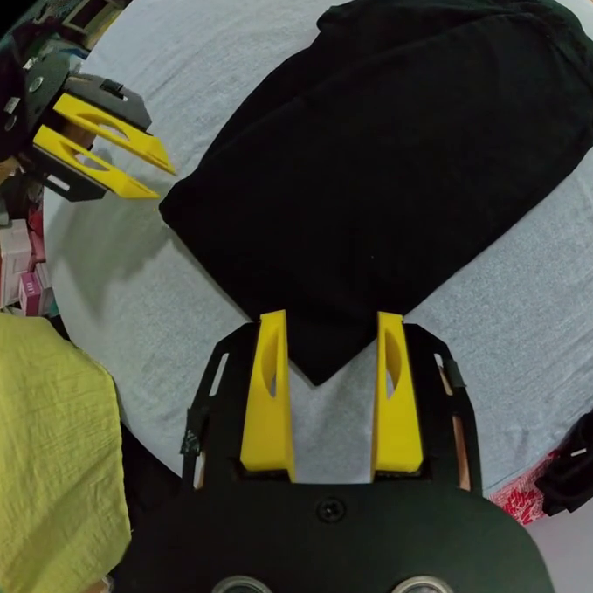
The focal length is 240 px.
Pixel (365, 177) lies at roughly 173 millimeters from the camera.
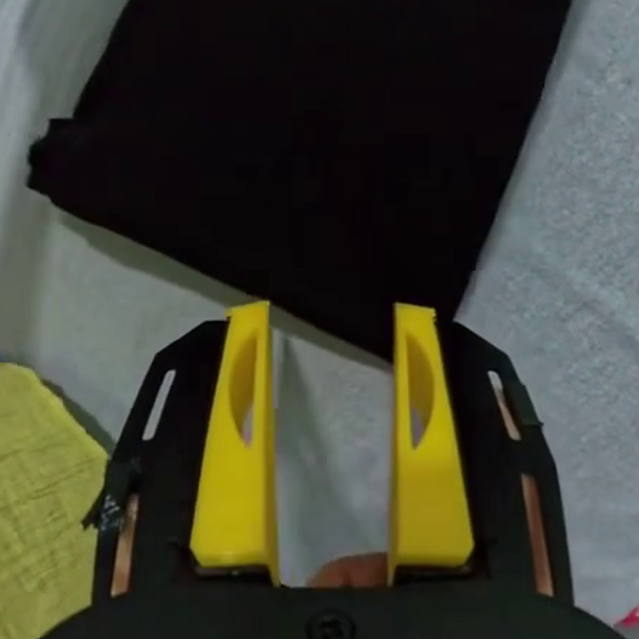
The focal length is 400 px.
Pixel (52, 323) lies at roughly 296 millimeters from the camera.
